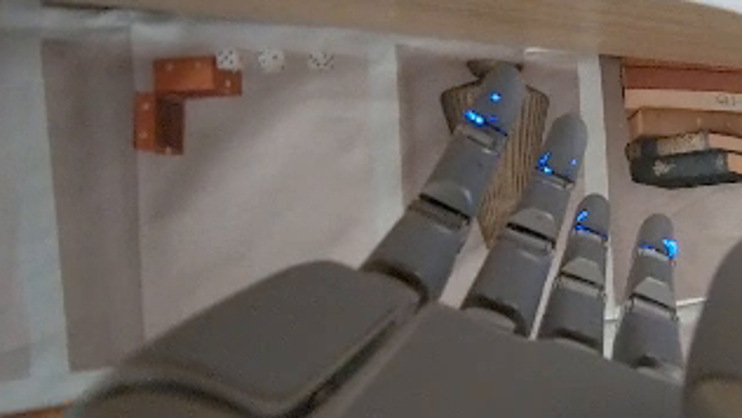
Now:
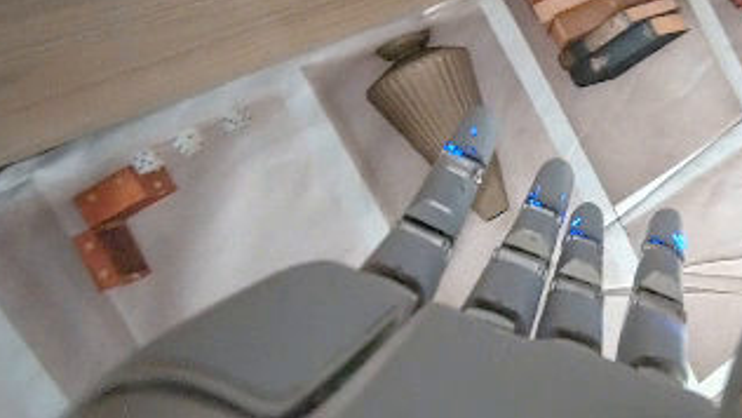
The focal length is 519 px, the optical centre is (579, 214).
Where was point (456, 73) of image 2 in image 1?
[528, 114]
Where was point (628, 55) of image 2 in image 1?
[692, 174]
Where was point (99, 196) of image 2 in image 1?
[176, 69]
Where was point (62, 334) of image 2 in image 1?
[84, 169]
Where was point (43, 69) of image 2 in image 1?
out of view
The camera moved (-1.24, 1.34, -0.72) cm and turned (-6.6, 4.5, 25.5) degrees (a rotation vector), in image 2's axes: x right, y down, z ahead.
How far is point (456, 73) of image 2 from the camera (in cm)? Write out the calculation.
Same point in image 1: (528, 114)
Lens distortion: small, but non-square pixels can throw off triangulation
Estimated depth ≈ 35.5 cm
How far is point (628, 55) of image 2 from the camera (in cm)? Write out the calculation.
Same point in image 1: (692, 174)
Lens distortion: small, but non-square pixels can throw off triangulation
Estimated depth ≈ 39.1 cm
